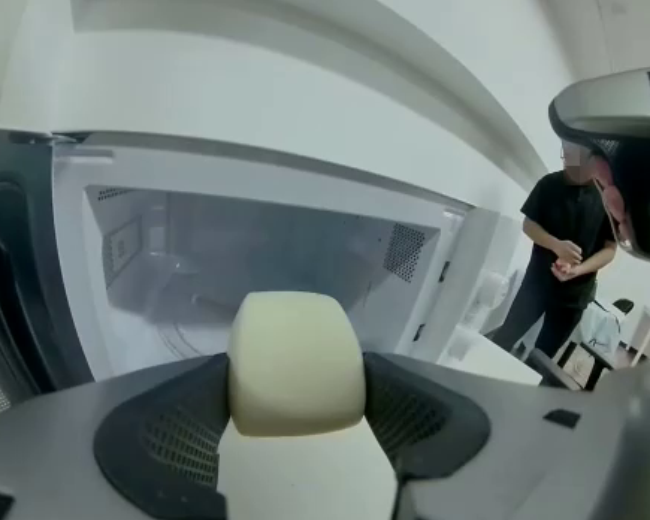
[INFO] viewer distance to the food at pixel [296, 363]: 8 centimetres
[INFO] the spot at pixel [372, 393] ↔ the food at pixel [296, 363] distance: 3 centimetres
[INFO] the spot at pixel [495, 227] observed depth: 20 centimetres
[INFO] viewer distance to the spot at pixel [320, 271]: 44 centimetres
[INFO] depth reading for the spot at pixel [271, 402]: 7 centimetres
[INFO] the spot at pixel [372, 393] vs the spot at pixel [465, 277] closest: the spot at pixel [372, 393]
[INFO] depth at the spot at pixel [175, 202]: 32 centimetres
[INFO] Distance (the spot at pixel [271, 402], the spot at pixel [495, 227]): 24 centimetres
